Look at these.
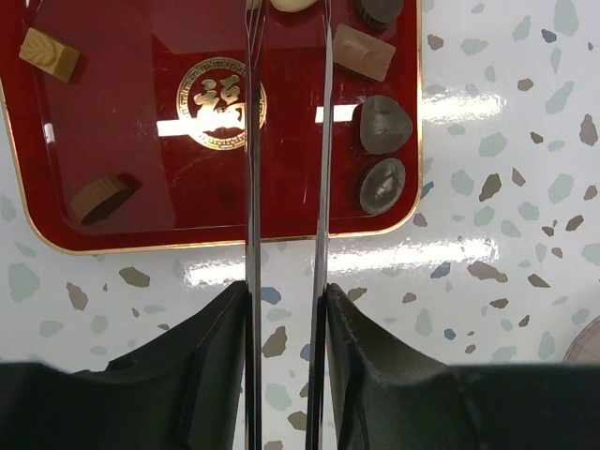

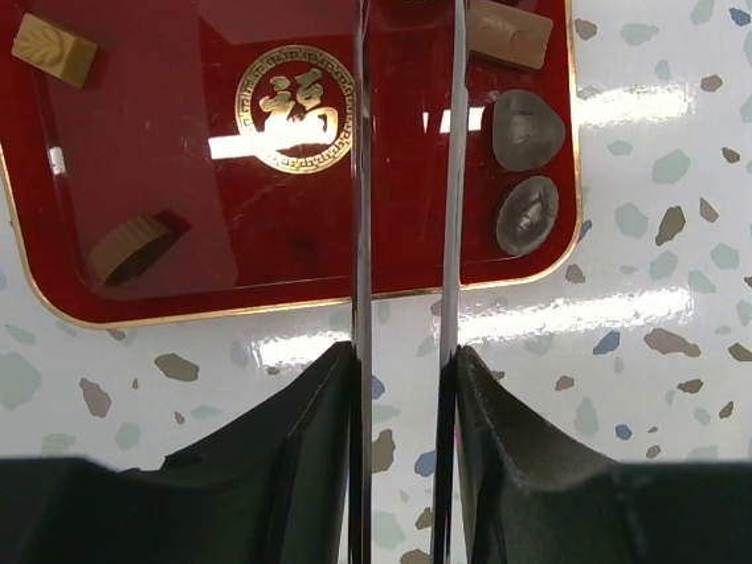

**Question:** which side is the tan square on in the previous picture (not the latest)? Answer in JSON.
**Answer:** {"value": "left"}

